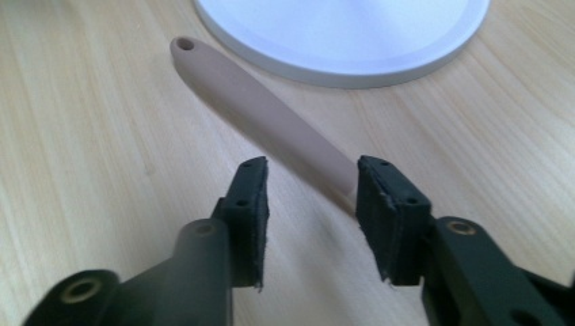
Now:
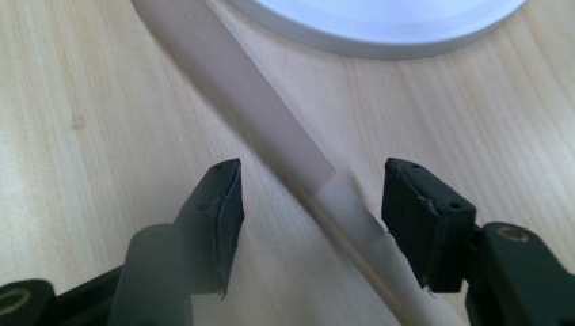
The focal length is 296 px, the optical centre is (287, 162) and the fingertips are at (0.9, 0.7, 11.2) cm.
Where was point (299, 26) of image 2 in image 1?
[310, 72]
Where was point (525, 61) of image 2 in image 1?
[491, 72]
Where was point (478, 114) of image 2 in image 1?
[464, 116]
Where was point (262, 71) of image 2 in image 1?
[288, 106]
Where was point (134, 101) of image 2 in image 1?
[191, 146]
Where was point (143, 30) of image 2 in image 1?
[190, 93]
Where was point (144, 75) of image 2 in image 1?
[196, 126]
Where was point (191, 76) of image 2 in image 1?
[233, 121]
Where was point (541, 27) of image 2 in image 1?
[496, 46]
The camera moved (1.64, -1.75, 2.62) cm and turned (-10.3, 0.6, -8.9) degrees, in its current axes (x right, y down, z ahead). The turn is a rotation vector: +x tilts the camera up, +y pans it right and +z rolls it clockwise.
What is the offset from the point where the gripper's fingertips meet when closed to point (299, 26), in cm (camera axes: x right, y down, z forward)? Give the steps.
Same point in image 1: (310, 72)
Lens distortion: small
Corrected for the turn = (310, 72) rotated by (10.3, -0.6, 8.9) degrees = (327, 15)
Shift in x = 327 − 299 = 28 px
Pixels from centre = 327 − 287 = 40 px
Depth = (focal length × move right − pixels from centre × move ahead) / shift = (296 × 1.64 − 40 × 2.62) / 28 = (485.44 − 104.8) / 28 = 380.64 / 28 = 13.6 cm
Right of the camera = (x − centre x) × depth / focal length = (299 − 287) × 13.6 / 296 = 0.6 cm
Down from the camera = (y − centre y) × depth / focal length = (26 − 162) × 13.6 / 296 = -6.2 cm
Offset = (right, down, depth) − fingertips = (0.6, -6.2, 13.6) − (0.9, 0.7, 11.2) = (-0.3, -6.9, 2.4) cm
Would closing now pinch that exact spot? no
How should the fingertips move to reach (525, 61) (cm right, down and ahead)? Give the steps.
Same point in image 1: (491, 72)
Lens distortion: small
Corrected for the turn = (491, 72) rotated by (10.3, -0.6, 8.9) degrees = (516, 47)
Shift in y = 47 − 61 = -14 px
Pixels from centre = 47 − 162 = -115 px
Depth = (focal length × move down − pixels from centre × move ahead) / shift = (296 × (-1.75) − (-115) × 2.62) / (-14) = (-518 − (-301.3)) / (-14) = -216.7 / (-14) = 15.5 cm
Right of the camera = (x − centre x) × depth / focal length = (525 − 287) × 15.5 / 296 = 12.5 cm
Down from the camera = (y − centre y) × depth / focal length = (61 − 162) × 15.5 / 296 = -5.3 cm
Offset = (right, down, depth) − fingertips = (12.5, -5.3, 15.5) − (0.9, 0.7, 11.2) = (11.6, -6.0, 4.3) cm
Would closing now pinch that exact spot? no
